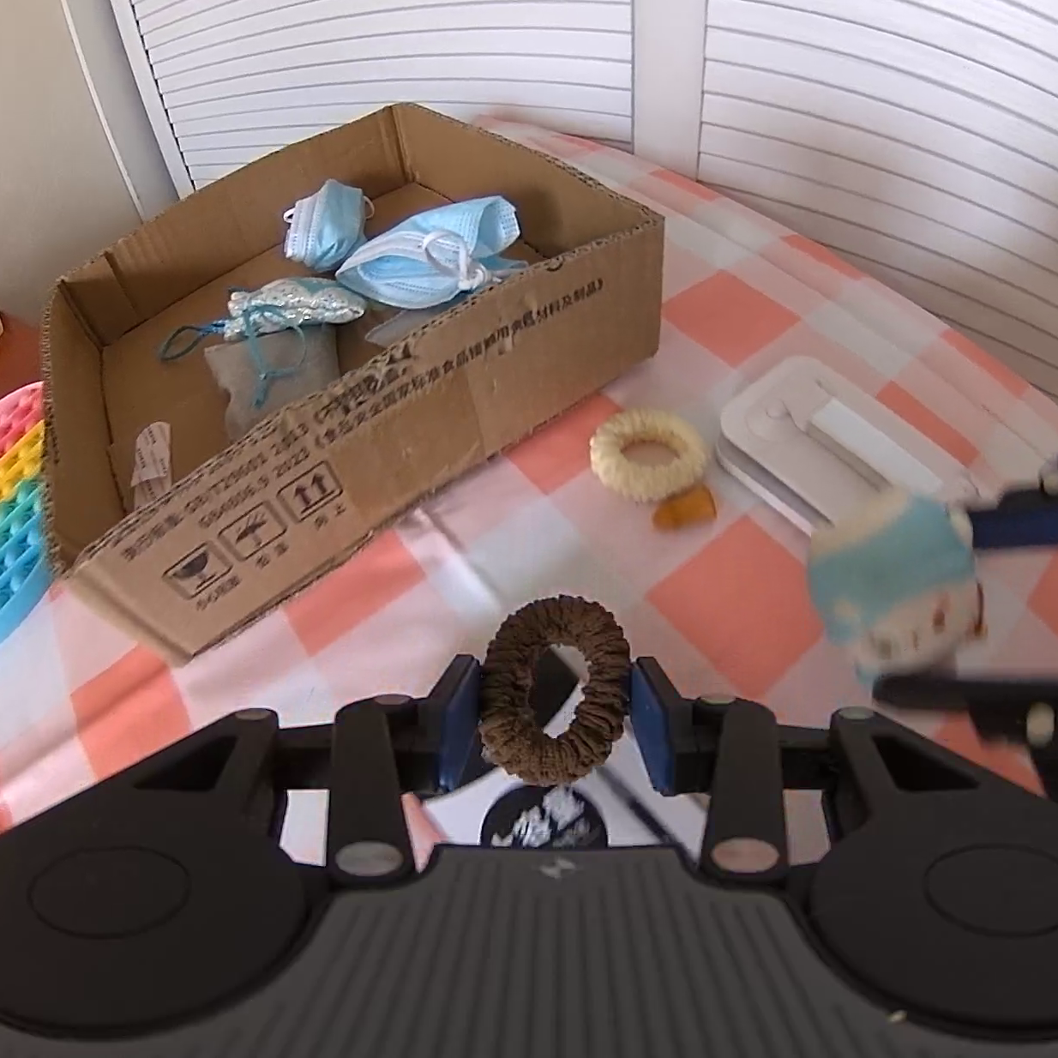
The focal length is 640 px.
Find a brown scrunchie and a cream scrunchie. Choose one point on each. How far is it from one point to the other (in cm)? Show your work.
Brown scrunchie: at (519, 746), depth ≈ 14.2 cm
Cream scrunchie: at (642, 424), depth ≈ 25.9 cm
Difference in the image plane ≈ 10.1 cm
Depth difference = 25.9 − 14.2 = 11.7 cm
Distance = √(difference in the image plane² + depth difference²) = √(10.1² + 11.7²) = 15.5 cm
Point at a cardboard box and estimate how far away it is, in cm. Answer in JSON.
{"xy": [256, 518], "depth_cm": 19.7}
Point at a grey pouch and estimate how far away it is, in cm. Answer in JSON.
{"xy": [299, 363], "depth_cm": 26.0}
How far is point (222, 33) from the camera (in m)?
0.494
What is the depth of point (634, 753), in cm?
17.7
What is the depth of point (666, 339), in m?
0.302
